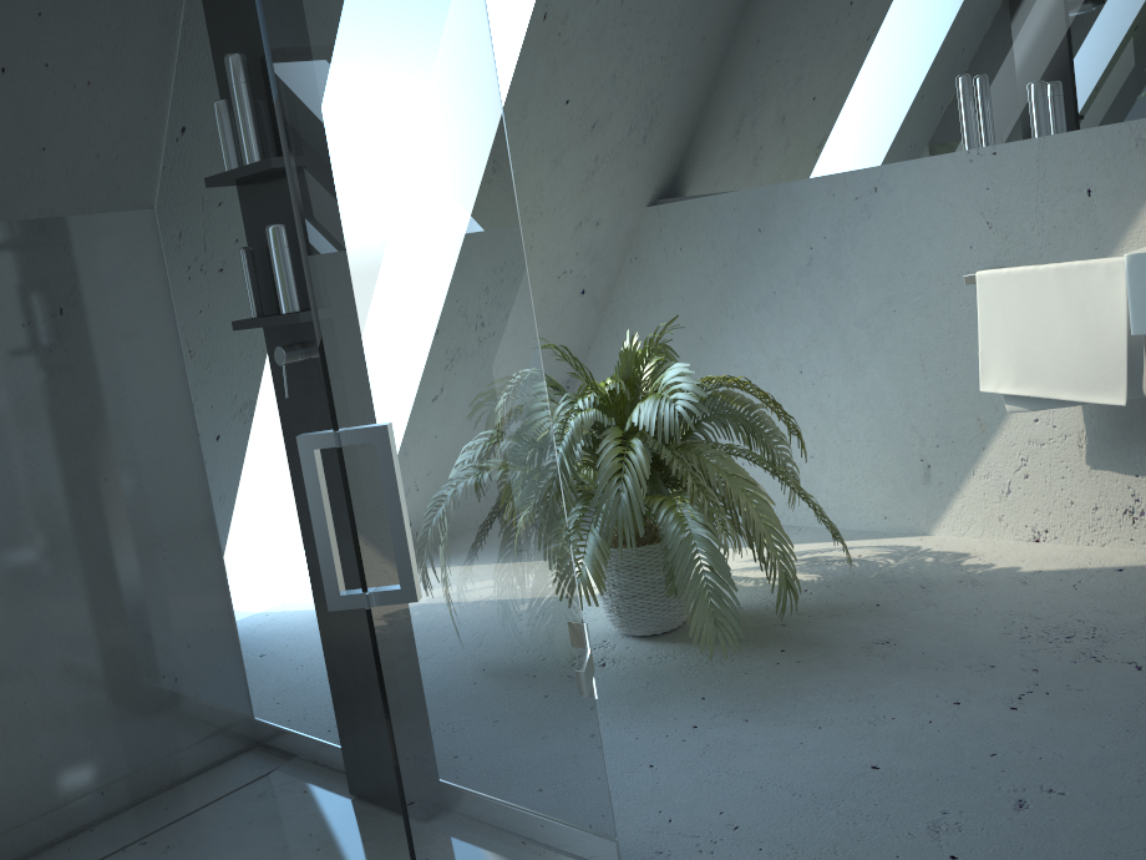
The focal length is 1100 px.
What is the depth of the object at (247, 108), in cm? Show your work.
Endpoints: (232, 52), (254, 163)
Real span ≈ 22.0 cm
Span in the image = √((254 - 232)² + (163 - 52)²) = 113 px
Distance from the camera = focal length · real span / span in the image = 1100 · 22.0 / 113 = 214.2 cm
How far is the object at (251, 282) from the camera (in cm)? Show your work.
Endpoints: (245, 246), (257, 317)
Real span ≈ 14.8 cm
Span in the image = √((257 - 245)² + (317 - 246)²) = 72 px
Distance from the camera = focal length · real span / span in the image = 1100 · 14.8 / 72 = 226.1 cm
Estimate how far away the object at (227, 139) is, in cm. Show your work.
Endpoints: (220, 99), (234, 169)
Real span ≈ 14.4 cm
Span in the image = √((234 - 220)² + (169 - 99)²) = 71 px
Distance from the camera = focal length · real span / span in the image = 1100 · 14.4 / 71 = 223.1 cm
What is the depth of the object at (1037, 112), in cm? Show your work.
Endpoints: (1037, 81), (1041, 136)
Real span ≈ 16.3 cm
Span in the image = √((1041 - 1037)² + (136 - 81)²) = 55 px
Distance from the camera = focal length · real span / span in the image = 1100 · 16.3 / 55 = 326.0 cm
